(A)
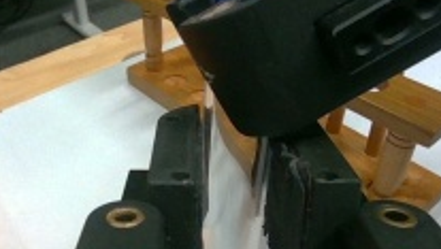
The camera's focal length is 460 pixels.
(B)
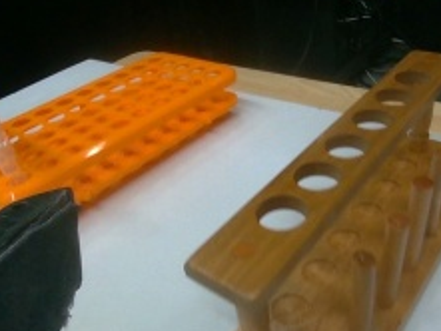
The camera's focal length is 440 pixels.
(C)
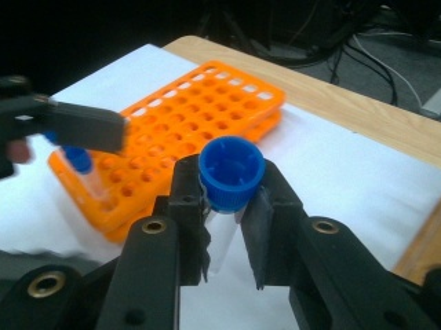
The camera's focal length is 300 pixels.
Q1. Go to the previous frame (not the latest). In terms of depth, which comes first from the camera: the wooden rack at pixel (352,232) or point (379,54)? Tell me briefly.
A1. That would be the wooden rack at pixel (352,232).

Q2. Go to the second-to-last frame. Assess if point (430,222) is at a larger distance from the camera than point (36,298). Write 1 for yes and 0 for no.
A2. 1

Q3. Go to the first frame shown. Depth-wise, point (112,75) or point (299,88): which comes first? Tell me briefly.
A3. Point (299,88) is in front.

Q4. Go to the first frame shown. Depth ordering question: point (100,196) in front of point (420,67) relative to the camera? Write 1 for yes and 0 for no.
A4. 1

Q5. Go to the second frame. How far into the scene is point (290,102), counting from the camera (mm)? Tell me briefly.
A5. It's roughly 501 millimeters from the lens.

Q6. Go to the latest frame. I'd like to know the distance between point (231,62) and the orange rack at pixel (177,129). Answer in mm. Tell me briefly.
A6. Straight line: 262 millimeters.

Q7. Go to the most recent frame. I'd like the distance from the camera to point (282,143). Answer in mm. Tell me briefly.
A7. Roughly 352 millimeters from the viewpoint.

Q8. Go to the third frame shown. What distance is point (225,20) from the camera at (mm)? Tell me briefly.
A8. Estimated at 1471 millimeters.

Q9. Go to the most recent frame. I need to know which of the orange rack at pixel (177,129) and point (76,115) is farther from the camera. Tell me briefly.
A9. That's the orange rack at pixel (177,129).

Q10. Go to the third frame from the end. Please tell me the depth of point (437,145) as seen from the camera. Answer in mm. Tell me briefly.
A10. I'd estimate 330 millimeters.

